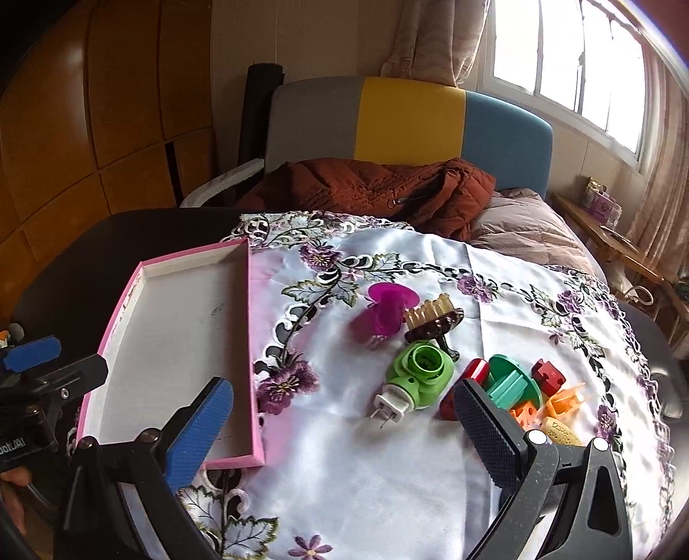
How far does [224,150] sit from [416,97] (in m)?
1.08

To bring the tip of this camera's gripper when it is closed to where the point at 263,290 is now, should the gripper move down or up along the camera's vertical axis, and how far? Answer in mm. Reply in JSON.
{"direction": "up", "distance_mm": 51}

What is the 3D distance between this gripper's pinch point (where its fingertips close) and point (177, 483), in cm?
9.3

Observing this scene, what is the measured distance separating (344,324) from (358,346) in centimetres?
3.1

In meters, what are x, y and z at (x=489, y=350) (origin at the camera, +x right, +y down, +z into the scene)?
(0.168, 0.056, 0.267)

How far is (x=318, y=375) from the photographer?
0.772 feet

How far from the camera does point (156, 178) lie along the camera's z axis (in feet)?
2.94

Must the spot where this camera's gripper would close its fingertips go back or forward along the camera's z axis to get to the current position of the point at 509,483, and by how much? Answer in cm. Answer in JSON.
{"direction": "back", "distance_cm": 7.5}

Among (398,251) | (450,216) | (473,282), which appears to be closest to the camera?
(473,282)

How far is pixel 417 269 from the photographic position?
1.188 ft

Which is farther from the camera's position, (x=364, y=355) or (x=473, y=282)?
(x=473, y=282)

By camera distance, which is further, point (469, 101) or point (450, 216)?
point (469, 101)

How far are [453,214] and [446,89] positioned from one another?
1.825 feet

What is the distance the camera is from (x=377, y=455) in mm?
182

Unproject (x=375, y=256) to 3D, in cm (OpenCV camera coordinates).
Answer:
(4.7, -6.6, 38.1)

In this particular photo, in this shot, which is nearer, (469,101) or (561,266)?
(561,266)

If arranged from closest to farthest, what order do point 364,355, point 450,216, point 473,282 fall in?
point 364,355, point 473,282, point 450,216

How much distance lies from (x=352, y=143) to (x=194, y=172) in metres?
0.86

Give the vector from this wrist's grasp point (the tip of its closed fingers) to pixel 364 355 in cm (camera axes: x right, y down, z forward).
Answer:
(2.0, 1.6, 12.7)

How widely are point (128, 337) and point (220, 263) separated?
0.17 m

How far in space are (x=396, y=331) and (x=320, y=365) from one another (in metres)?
0.08

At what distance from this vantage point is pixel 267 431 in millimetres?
192

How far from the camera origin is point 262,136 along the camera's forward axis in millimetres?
967

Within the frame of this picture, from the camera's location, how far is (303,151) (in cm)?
89.4

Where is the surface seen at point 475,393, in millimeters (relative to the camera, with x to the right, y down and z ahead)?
(52, 36, 90)

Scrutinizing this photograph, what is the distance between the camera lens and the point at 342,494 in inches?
6.18

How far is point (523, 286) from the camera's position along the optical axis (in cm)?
36.1
